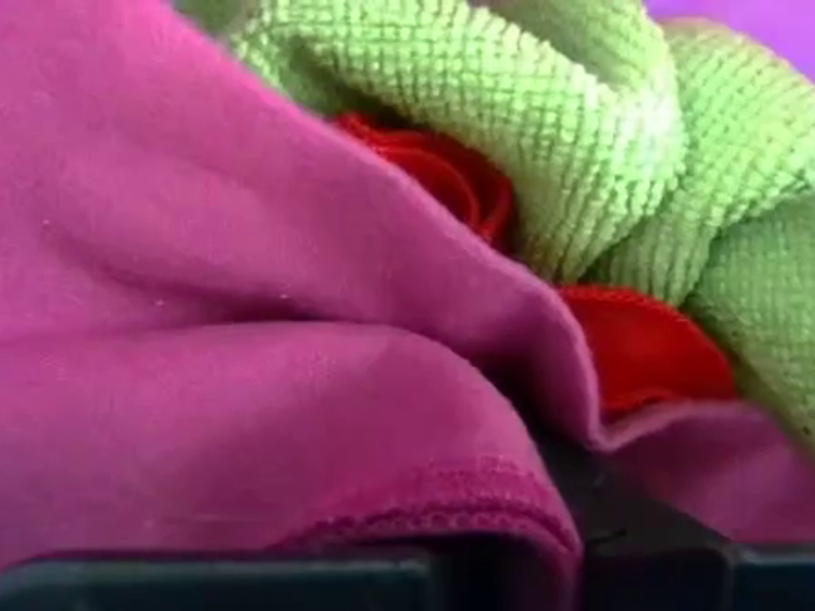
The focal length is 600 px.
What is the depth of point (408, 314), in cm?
9.9
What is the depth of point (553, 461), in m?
0.078
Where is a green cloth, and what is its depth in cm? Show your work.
Location: (714, 193)
Edges: (626, 285), (789, 68)
Apparent span = sqrt((789 - 626)**2 + (285 - 68)**2) = 271 px
Physical span ~ 4.6 cm
Depth = focal length * physical span / apparent span = 600 * 4.6 / 271 = 10.2 cm
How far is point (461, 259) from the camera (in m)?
0.092
